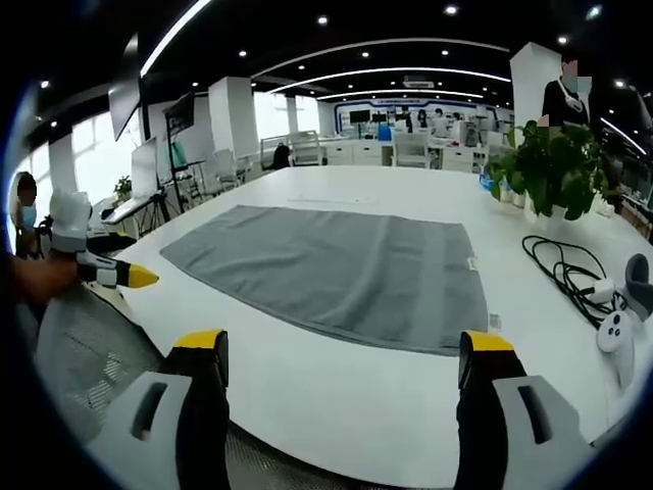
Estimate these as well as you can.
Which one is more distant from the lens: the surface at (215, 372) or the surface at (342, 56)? surface at (342, 56)
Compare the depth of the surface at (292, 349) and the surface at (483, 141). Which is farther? surface at (483, 141)
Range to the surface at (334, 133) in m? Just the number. 6.02
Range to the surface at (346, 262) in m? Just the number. 0.36
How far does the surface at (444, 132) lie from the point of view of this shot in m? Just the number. 4.83
